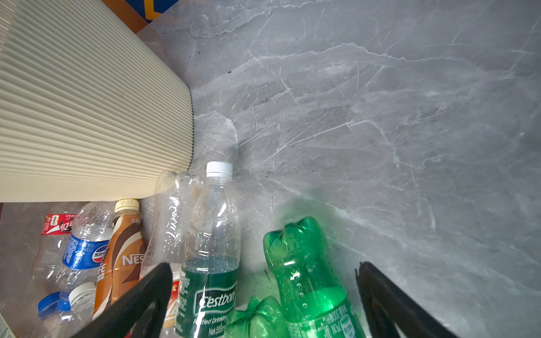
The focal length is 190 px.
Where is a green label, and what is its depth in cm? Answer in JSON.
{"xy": [207, 295], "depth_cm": 18.6}
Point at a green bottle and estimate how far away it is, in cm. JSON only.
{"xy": [318, 310], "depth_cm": 14.9}
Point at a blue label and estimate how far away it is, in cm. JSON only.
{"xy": [85, 252], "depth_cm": 28.7}
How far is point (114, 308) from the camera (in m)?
0.066
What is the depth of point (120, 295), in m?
0.234
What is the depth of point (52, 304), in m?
0.300
